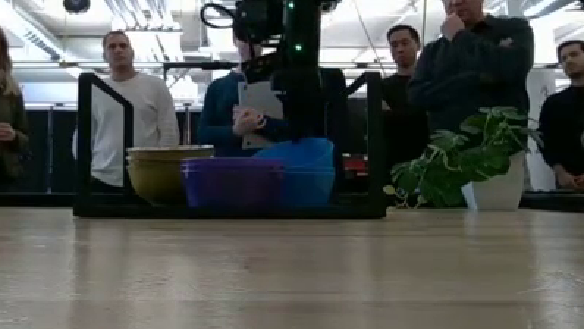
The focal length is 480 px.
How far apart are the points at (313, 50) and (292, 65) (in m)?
0.036
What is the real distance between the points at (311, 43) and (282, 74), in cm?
9.1
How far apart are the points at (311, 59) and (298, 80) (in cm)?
8.1
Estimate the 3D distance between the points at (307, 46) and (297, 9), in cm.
5.3
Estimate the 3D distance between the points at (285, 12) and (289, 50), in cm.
5.5
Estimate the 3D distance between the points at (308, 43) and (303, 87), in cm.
9.4
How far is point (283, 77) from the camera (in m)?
0.613
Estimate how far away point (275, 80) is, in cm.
61.5
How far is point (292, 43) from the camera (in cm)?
67.3
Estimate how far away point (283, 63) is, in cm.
68.3
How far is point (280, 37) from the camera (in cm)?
68.9
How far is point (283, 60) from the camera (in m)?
0.683
